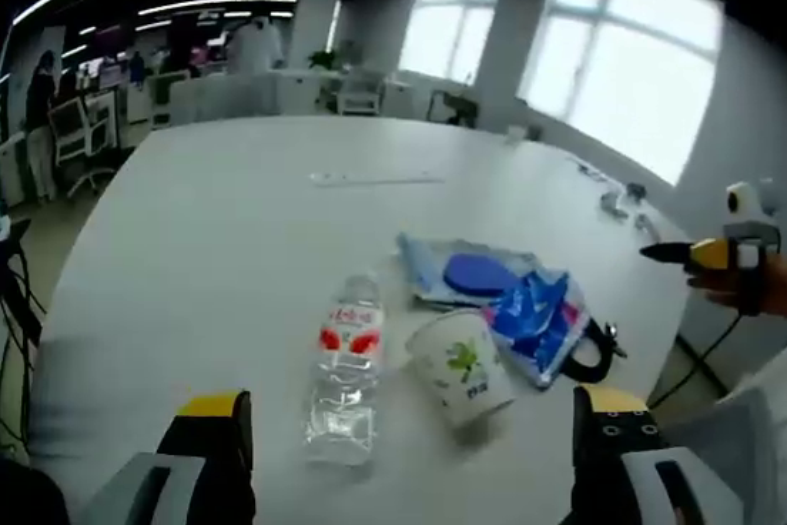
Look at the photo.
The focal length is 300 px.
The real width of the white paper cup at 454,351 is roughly 2.4 inches.
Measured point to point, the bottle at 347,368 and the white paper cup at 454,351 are 3.1 inches apart.
